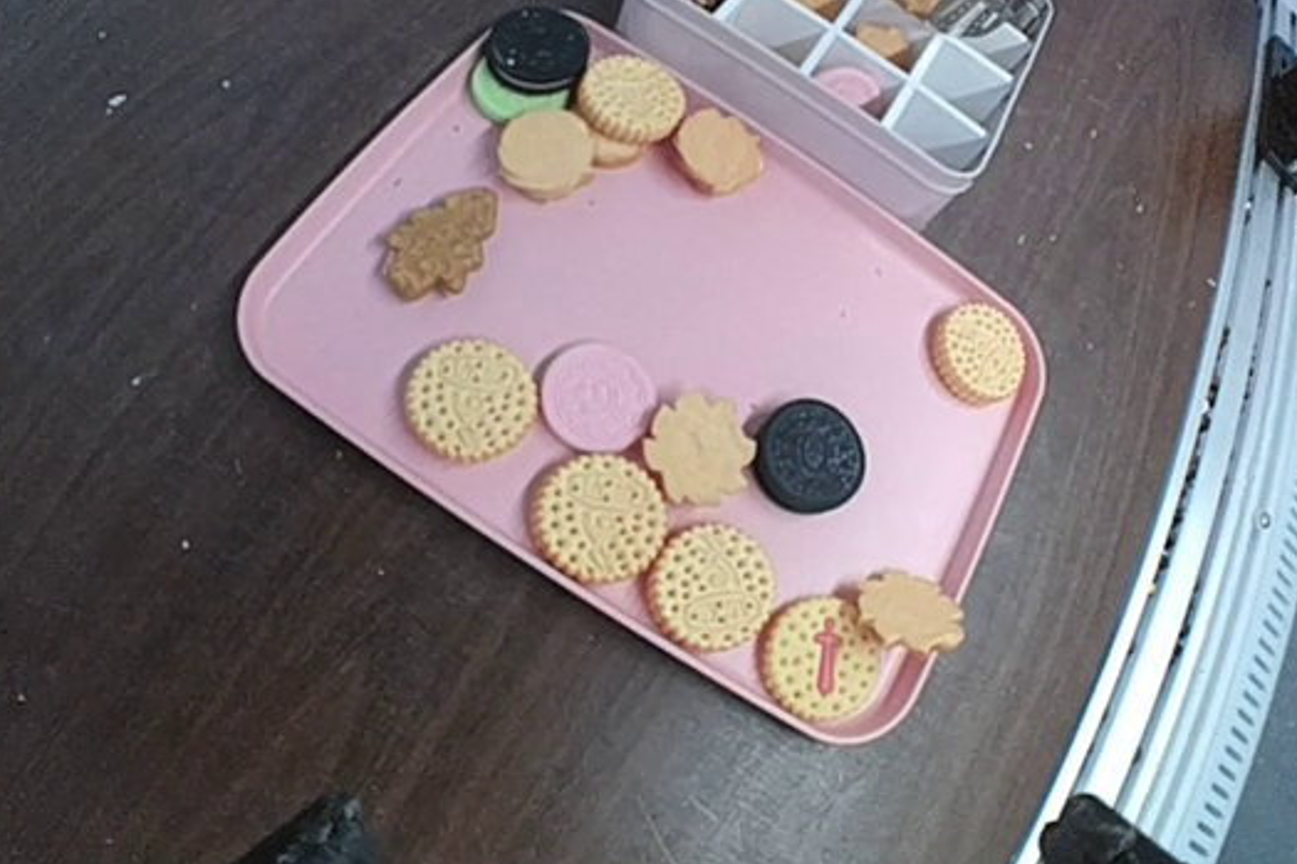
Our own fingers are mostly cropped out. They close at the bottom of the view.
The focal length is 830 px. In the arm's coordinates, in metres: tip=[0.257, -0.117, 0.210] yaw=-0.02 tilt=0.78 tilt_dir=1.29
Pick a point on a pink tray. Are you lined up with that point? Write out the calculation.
Pink tray: at (783, 290)
Going straight down, the gripper lands at: (568, 745)
Gap right in the image ≈ 0.084 m
Gap up in the image ≈ 0.189 m
Image right, in the arm's axes = (cos(yaw), sin(yaw)) = (cos(-0.02), sin(-0.02)) = (1.000, -0.020)
Image up, in the arm's axes = (-sin(yaw), cos(yaw)) = (0.020, 1.000)
Move = gap right * image right + gap up * image up = 0.084 * (1.000, -0.020) + 0.189 * (0.020, 1.000) = (0.088, 0.187) m
Goal = tip + move = (0.257, -0.117) + (0.088, 0.187) = (0.345, 0.070) m
Distance to move = sqrt(0.088^2 + 0.187^2) = 0.207 m
Lined up (within 0.02 m)? 0.207 >= 0.02, so no
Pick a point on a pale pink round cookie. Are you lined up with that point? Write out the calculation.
Pale pink round cookie: at (600, 397)
Going straight down, the gripper lands at: (568, 745)
Gap right in the image ≈ 0.006 m
Gap up in the image ≈ 0.130 m
Image right, in the arm's axes = (cos(yaw), sin(yaw)) = (cos(-0.02), sin(-0.02)) = (1.000, -0.020)
Image up, in the arm's axes = (-sin(yaw), cos(yaw)) = (0.020, 1.000)
Move = gap right * image right + gap up * image up = 0.006 * (1.000, -0.020) + 0.130 * (0.020, 1.000) = (0.009, 0.130) m
Goal = tip + move = (0.257, -0.117) + (0.009, 0.130) = (0.266, 0.013) m
Distance to move = sqrt(0.009^2 + 0.130^2) = 0.130 m
Lined up (within 0.02 m)? 0.130 >= 0.02, so no
